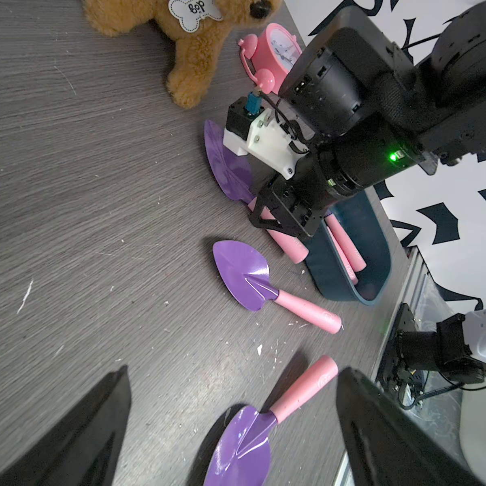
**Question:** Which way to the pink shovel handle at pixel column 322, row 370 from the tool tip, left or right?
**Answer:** right

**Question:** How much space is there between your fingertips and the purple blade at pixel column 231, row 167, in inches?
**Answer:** 12 inches

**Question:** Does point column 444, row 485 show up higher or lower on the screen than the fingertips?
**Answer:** lower

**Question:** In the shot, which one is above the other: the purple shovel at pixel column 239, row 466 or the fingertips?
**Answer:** the fingertips

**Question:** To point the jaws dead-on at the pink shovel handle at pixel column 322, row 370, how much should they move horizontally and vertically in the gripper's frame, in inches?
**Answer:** right: 5 inches, down: 8 inches

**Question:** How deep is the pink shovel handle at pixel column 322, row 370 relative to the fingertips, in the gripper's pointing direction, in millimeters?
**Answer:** 165 millimeters

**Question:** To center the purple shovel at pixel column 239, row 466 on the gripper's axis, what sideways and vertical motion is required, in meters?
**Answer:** right: 0.01 meters, down: 0.22 meters

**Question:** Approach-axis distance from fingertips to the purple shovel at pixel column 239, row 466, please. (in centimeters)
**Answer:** 8 centimeters

